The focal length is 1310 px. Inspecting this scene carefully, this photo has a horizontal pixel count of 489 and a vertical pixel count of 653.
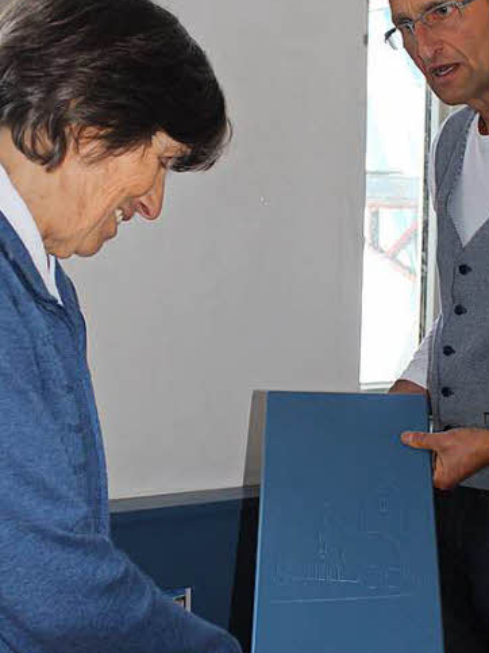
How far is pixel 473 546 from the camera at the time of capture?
2.11 meters

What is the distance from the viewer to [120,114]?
1277 millimetres

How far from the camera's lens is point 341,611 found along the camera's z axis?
1.80 metres

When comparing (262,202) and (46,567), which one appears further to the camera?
(262,202)

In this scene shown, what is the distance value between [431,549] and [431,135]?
1806 mm

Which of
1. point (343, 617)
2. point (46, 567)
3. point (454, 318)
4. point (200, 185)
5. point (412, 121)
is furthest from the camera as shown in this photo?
point (412, 121)

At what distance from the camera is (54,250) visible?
1350 mm

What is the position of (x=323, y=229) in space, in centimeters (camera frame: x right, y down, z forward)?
(17, -21, 276)

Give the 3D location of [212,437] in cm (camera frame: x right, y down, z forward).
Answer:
(-6, 22, 262)

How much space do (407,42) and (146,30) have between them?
1038 millimetres

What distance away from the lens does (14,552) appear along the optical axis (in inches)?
44.8

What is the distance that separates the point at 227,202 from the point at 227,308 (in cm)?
21

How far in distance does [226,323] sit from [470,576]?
77 centimetres

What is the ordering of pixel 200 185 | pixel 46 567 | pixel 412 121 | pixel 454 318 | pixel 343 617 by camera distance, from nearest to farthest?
pixel 46 567
pixel 343 617
pixel 454 318
pixel 200 185
pixel 412 121

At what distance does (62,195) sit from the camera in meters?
1.31

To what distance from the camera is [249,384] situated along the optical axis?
2.66 meters

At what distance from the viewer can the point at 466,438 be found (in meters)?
2.02

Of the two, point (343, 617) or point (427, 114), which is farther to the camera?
point (427, 114)

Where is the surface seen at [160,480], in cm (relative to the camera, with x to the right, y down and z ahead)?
(-16, 30, 256)

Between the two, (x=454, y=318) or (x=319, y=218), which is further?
(x=319, y=218)

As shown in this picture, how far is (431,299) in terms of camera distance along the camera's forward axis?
137 inches

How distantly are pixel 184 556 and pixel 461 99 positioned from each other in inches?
39.5

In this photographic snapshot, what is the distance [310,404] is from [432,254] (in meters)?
1.47
